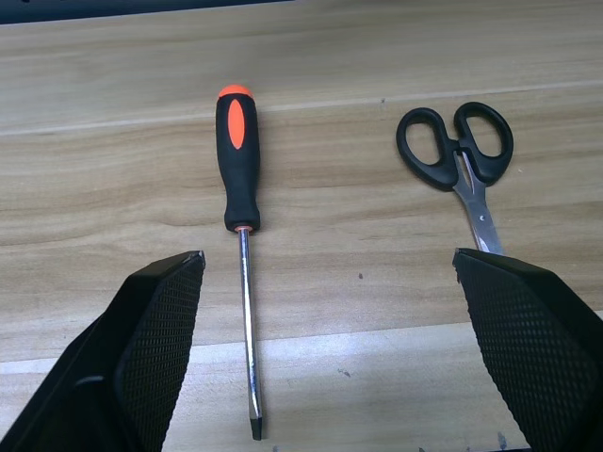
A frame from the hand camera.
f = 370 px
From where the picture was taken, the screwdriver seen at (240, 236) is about 7.8 inches away.
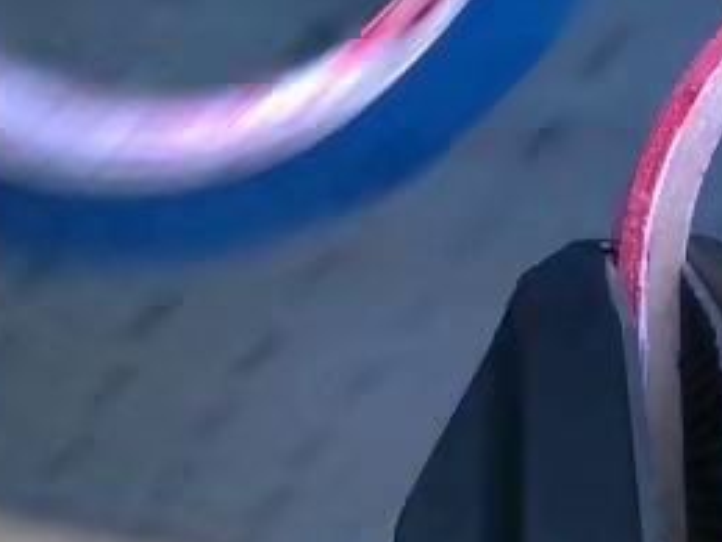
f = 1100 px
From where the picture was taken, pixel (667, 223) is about 3.3 inches away.
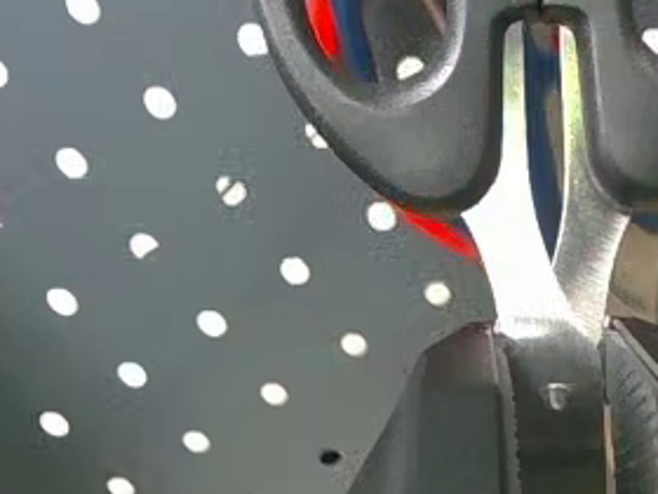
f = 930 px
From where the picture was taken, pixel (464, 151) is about 3.8 inches away.
